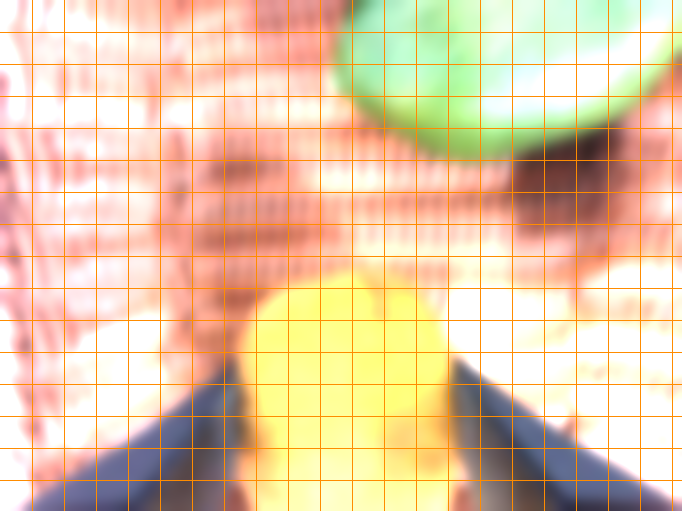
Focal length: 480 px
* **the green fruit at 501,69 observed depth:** 10.4 cm.
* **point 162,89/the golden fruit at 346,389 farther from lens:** Point 162,89.
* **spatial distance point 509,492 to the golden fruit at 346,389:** 3.6 cm.
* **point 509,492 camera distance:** 8.6 cm.
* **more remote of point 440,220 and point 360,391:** Point 440,220.
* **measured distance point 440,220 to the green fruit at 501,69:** 6.2 cm.
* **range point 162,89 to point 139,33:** 1.7 cm.
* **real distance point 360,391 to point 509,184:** 8.7 cm.
